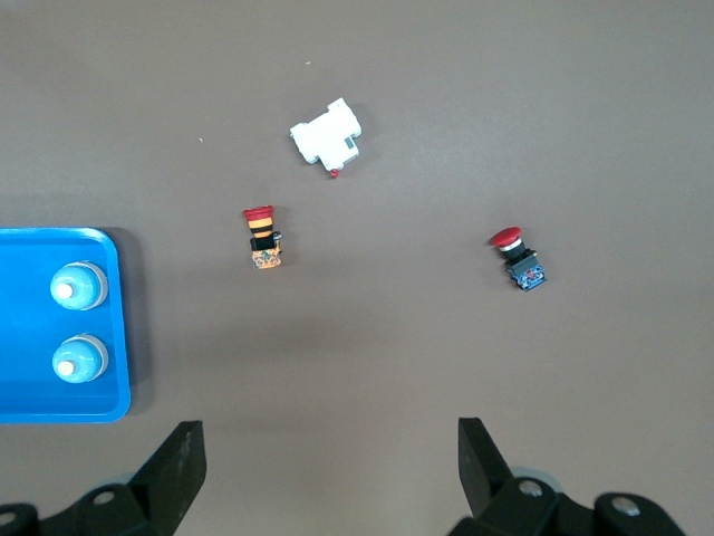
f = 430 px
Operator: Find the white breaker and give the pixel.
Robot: (327, 135)
